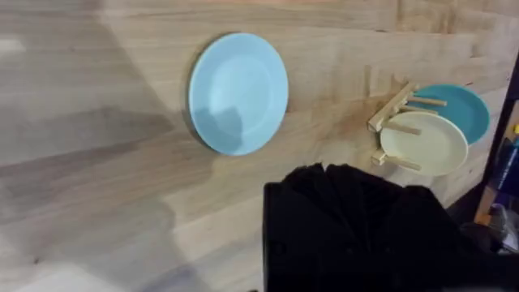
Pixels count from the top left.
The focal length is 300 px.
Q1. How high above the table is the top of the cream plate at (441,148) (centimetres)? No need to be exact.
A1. 11

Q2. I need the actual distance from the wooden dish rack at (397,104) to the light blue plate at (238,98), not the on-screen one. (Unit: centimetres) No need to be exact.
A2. 29

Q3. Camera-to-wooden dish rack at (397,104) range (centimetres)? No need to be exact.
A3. 46

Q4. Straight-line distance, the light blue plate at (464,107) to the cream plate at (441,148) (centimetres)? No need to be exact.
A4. 8

